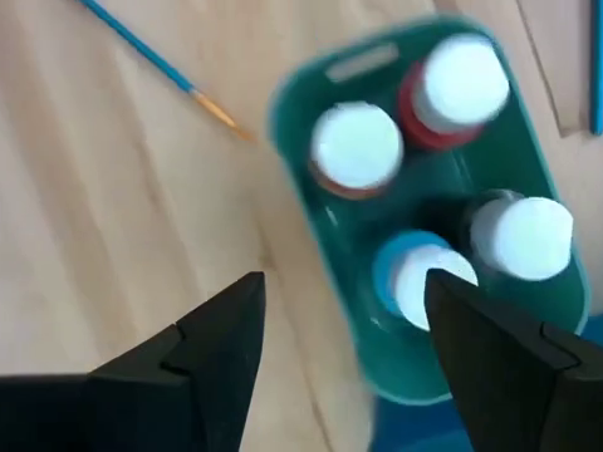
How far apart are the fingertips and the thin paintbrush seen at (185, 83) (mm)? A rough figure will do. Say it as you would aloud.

one hundred seventy-five millimetres

